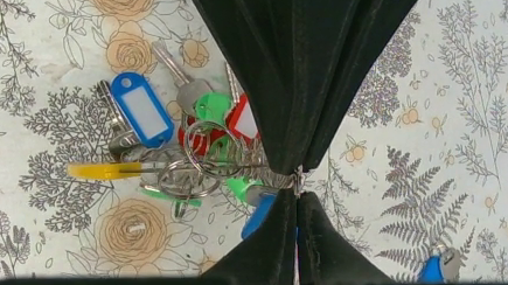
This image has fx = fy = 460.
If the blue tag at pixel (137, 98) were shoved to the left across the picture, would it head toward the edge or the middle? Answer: the edge
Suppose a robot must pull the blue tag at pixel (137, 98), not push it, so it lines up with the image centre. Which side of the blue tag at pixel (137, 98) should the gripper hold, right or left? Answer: right
